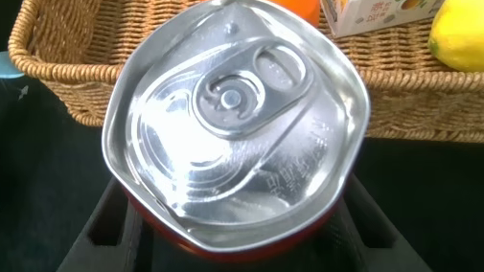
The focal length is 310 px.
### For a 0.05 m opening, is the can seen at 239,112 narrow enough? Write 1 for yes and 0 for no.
0

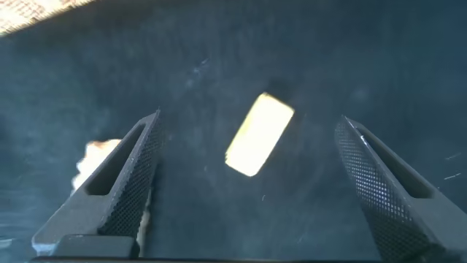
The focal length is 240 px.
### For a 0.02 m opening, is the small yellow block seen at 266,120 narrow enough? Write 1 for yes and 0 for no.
0

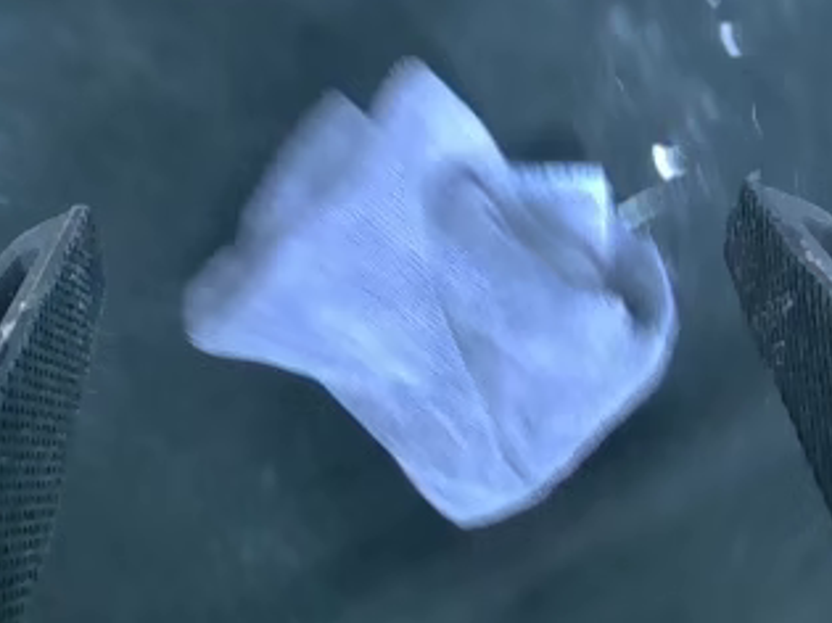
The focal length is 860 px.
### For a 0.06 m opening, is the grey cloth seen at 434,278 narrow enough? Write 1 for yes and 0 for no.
0

